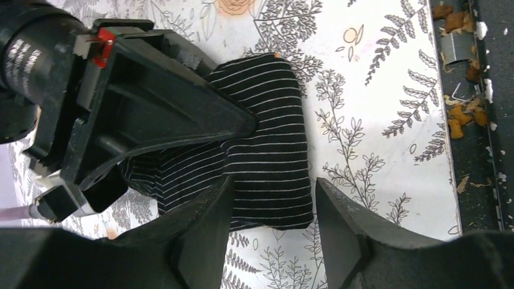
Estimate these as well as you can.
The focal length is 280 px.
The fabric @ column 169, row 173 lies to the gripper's left.
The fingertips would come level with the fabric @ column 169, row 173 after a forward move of 4.3 centimetres.
